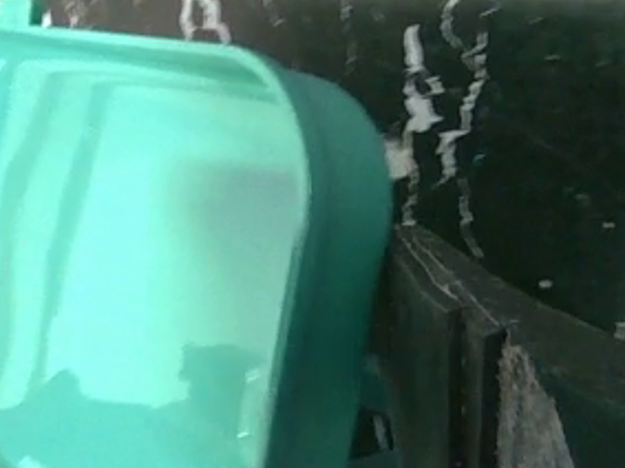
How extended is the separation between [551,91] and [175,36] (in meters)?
0.147

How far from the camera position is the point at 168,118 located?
19.2cm

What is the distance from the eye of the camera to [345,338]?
134 mm

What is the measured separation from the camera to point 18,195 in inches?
9.50

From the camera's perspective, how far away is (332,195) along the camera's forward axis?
126 millimetres

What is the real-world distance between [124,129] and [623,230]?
0.370ft

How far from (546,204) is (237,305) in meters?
0.074

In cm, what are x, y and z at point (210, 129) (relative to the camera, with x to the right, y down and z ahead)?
(-2.1, -2.2, 18.0)

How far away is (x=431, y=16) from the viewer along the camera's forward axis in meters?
0.211

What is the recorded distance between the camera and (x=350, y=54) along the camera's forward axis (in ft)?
0.769

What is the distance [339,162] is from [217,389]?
70 mm

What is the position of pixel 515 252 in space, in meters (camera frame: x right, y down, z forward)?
(0.046, 0.004, 0.209)

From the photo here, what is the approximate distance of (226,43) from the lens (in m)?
0.273

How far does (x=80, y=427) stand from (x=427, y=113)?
11.6 centimetres

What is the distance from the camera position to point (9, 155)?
0.245 metres

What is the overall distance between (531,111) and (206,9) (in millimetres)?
124

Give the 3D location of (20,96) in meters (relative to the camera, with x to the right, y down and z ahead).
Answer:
(-0.084, -0.040, 0.241)

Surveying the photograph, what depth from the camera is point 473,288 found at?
0.113 meters
